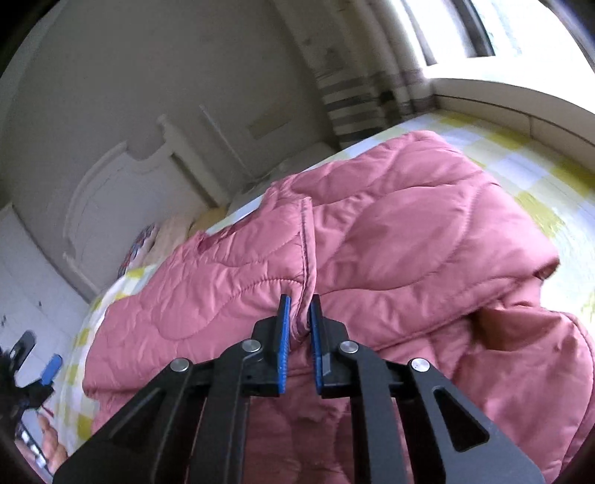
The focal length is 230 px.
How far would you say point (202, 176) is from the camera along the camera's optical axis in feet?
3.93

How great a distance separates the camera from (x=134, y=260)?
0.97m

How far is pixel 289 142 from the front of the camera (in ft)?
3.74

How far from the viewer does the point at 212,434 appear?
0.130 ft

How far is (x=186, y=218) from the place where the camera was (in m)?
1.30

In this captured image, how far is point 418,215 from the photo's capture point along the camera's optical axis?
5.22 inches

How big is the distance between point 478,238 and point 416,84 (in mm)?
422

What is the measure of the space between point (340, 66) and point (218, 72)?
68.0 centimetres

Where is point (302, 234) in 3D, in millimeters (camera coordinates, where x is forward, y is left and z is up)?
(168, -2, 10)

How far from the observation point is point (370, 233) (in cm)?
14.8

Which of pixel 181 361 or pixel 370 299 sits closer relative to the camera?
pixel 181 361

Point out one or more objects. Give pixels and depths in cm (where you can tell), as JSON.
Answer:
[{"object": "pink quilted jacket", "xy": [391, 238], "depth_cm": 13.4}, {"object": "yellow-checked bedspread", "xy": [536, 179]}, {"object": "white headboard", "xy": [112, 201], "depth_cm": 119.7}]

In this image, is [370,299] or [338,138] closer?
[370,299]

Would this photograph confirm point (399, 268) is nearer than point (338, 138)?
Yes

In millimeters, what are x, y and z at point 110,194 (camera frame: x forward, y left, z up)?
(1170, 1315, 371)

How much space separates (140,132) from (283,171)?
3.042 ft

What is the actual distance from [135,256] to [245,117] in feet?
3.05

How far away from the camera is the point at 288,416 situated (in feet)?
0.35
